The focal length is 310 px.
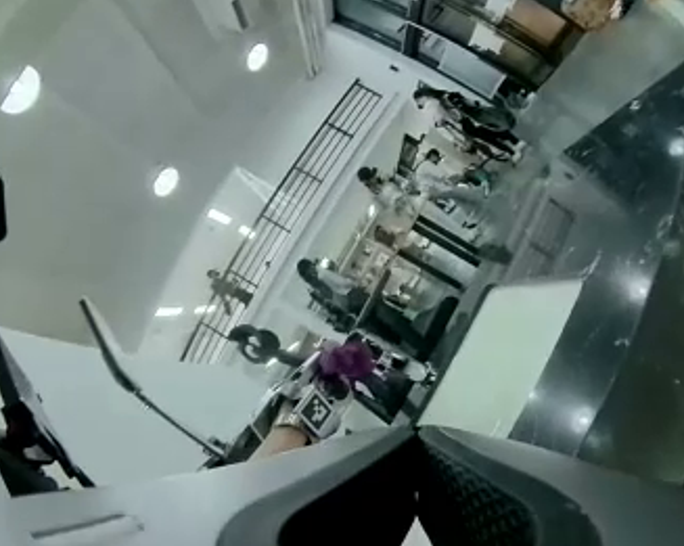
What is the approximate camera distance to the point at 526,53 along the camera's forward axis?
3648 mm

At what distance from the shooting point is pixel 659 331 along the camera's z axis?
158mm

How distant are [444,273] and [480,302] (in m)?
2.518

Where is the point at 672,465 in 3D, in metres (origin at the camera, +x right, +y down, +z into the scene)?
(0.257, 0.163, 0.144)

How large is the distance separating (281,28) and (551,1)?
4648mm

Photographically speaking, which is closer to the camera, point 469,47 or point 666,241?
point 666,241

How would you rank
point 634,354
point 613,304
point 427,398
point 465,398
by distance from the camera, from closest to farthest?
1. point 634,354
2. point 613,304
3. point 465,398
4. point 427,398

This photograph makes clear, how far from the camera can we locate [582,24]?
96.07 inches

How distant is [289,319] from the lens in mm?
5981

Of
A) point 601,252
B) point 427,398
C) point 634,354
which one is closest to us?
point 634,354

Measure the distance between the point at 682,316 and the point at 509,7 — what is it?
16.922 ft

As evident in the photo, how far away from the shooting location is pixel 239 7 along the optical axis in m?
3.842

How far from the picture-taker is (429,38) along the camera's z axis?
459.0 centimetres

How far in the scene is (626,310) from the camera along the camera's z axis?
0.180m

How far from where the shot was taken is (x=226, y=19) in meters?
4.068

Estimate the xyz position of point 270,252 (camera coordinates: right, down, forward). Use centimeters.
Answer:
(-137.7, -40.1, 621.6)

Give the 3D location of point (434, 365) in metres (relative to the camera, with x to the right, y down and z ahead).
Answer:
(0.181, 0.188, 0.606)

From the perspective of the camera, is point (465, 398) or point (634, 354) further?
point (465, 398)

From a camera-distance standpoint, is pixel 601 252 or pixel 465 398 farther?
pixel 465 398

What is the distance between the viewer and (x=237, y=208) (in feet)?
20.321

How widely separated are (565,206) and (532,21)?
4.847 metres

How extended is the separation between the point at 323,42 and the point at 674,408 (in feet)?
24.616

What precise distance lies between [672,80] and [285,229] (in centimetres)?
620.6
